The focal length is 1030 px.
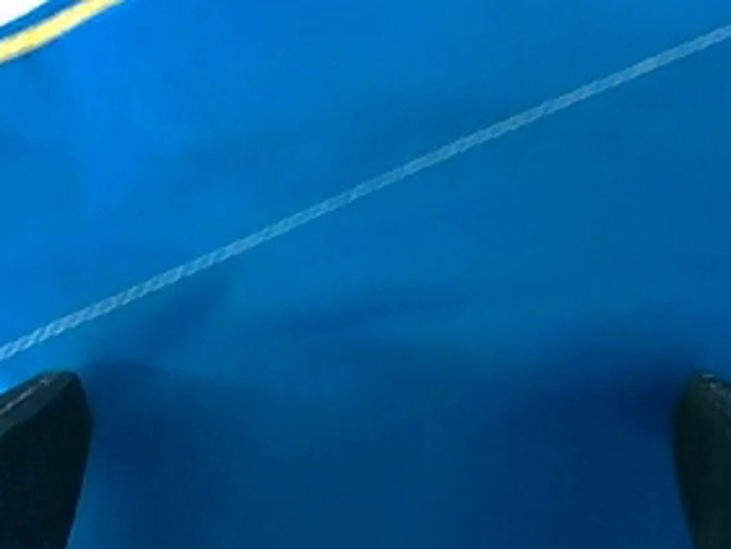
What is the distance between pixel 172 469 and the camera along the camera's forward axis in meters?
0.156

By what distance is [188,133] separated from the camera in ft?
0.503

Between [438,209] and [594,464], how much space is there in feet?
0.141

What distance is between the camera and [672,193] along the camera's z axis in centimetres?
14.5

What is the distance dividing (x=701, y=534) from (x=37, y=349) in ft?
0.327

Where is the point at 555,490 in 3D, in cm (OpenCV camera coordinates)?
(2.8, 3.1, 14.9)

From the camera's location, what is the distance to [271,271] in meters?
0.153

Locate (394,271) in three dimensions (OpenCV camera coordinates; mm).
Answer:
(4, 0, 150)

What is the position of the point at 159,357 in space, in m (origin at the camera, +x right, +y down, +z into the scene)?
(-0.031, 0.013, 0.155)

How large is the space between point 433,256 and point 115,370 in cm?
5.1

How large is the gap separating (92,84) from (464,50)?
0.056m

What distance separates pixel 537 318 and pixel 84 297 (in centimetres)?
6.8

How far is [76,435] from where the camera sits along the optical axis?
14.8cm

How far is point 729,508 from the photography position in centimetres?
12.5

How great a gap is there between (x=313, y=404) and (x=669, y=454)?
0.170 ft

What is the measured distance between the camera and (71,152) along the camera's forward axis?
0.156m

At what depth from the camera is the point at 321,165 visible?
0.151 m

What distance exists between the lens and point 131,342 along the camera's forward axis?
0.155 m
